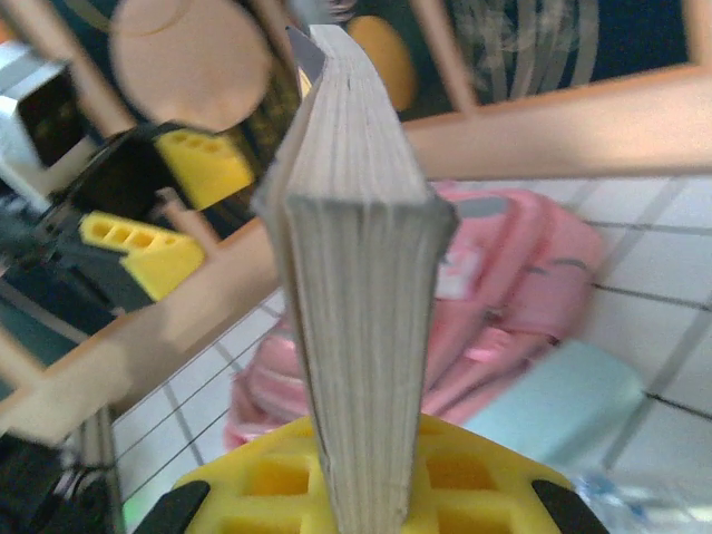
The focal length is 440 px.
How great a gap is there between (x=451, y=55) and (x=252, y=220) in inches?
17.93

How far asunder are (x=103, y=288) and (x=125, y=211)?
0.065 meters

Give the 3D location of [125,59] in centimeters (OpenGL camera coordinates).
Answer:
(-37.3, 33.5, -70.8)

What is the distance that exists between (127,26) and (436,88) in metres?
0.514

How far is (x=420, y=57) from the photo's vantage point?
2.440ft

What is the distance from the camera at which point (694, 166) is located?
51.2 centimetres

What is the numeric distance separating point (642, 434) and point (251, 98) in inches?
30.71

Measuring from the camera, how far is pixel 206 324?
0.831m

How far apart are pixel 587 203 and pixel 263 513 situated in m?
0.590

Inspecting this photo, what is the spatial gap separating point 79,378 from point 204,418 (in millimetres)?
310

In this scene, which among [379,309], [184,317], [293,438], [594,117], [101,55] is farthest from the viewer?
[184,317]

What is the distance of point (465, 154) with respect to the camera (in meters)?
0.802

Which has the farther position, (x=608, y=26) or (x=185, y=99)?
(x=185, y=99)

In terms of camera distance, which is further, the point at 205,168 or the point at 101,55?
the point at 101,55

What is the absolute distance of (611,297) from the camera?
41.1cm

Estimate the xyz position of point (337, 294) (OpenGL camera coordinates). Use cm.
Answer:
(-0.2, -0.3, -4.6)

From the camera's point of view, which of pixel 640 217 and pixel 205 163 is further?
pixel 640 217

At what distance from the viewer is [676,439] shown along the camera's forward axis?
287 mm

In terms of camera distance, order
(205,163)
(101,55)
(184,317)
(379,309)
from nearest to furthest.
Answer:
(379,309) < (205,163) < (101,55) < (184,317)

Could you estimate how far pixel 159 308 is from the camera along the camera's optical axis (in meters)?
0.785

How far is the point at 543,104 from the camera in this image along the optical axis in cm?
62.3

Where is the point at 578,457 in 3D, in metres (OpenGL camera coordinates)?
(0.156, -0.133, -0.304)

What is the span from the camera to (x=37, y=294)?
684mm
